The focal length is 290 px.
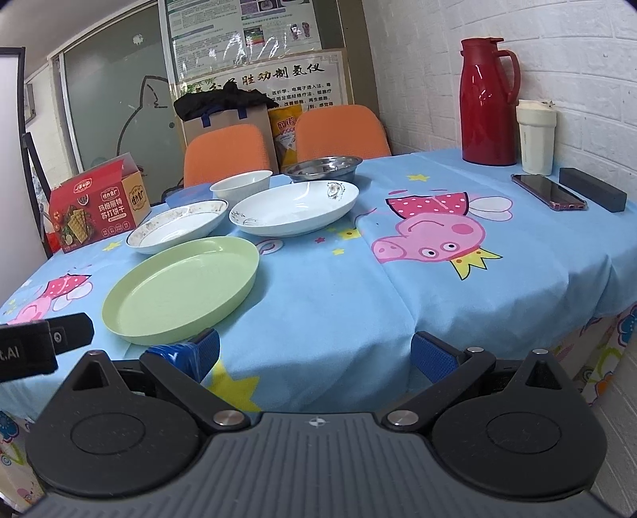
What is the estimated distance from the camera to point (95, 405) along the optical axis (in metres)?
0.048

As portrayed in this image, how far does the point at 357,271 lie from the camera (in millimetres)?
273

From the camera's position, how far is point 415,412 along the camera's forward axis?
0.191ft

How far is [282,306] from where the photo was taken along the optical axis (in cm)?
24.4

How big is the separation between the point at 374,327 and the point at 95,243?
0.617 m

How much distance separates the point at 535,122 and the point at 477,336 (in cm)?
47.5

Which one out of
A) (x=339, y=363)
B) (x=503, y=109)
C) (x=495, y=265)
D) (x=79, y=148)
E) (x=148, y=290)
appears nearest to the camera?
(x=339, y=363)

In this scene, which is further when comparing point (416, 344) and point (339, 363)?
point (339, 363)

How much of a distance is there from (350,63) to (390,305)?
5.058ft

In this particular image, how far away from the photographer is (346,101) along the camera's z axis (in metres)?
1.445

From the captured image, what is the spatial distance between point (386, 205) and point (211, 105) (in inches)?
46.34

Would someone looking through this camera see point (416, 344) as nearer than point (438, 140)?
Yes

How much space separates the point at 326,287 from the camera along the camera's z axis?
0.851 feet

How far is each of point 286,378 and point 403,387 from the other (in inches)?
3.28

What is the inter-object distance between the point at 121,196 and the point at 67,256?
0.655 feet

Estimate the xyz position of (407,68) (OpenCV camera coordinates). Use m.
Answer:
(0.359, -0.766, 0.987)

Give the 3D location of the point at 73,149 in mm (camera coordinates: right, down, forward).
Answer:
(-1567, -698, 1326)

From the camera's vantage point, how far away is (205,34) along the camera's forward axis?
1.161 meters

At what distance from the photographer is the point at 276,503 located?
0.112ft

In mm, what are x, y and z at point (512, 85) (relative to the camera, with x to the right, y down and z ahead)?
(428, -382, 469)

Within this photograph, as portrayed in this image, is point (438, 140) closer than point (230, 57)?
Yes

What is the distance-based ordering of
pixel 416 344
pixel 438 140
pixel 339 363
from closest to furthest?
pixel 416 344 → pixel 339 363 → pixel 438 140

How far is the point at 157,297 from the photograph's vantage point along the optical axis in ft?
0.930
